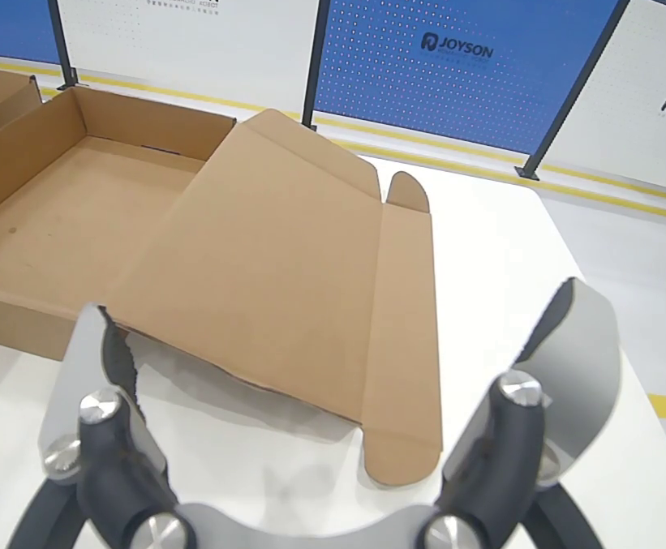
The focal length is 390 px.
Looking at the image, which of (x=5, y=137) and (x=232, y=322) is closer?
(x=232, y=322)

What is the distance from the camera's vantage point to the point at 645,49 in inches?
78.39

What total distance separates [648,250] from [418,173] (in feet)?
7.055

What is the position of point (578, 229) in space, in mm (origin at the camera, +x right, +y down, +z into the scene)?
(1307, -242, 2088)

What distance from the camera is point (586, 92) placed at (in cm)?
217.2

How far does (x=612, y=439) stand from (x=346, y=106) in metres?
2.342

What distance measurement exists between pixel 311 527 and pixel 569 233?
2216 mm

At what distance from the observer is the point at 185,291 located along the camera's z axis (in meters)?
0.281

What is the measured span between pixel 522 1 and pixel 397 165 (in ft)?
6.457

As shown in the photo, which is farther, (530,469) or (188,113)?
(188,113)

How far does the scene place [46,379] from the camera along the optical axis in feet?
0.882

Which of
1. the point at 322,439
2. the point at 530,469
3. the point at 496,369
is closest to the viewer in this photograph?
the point at 530,469

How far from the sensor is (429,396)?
1.043ft

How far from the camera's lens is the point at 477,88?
222.6cm

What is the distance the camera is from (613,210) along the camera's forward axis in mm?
2310

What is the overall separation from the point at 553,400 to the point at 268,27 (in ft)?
8.017

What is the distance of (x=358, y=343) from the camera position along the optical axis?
0.334 meters

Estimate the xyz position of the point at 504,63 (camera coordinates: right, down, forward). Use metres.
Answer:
(0.930, -1.142, 2.122)

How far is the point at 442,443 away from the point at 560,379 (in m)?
0.234

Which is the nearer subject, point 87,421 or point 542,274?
point 87,421

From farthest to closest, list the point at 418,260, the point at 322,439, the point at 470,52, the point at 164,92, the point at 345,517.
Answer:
the point at 164,92 > the point at 470,52 > the point at 418,260 > the point at 322,439 > the point at 345,517

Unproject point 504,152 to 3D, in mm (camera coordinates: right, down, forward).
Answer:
(1089, -777, 2501)

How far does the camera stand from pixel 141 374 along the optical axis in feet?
0.941
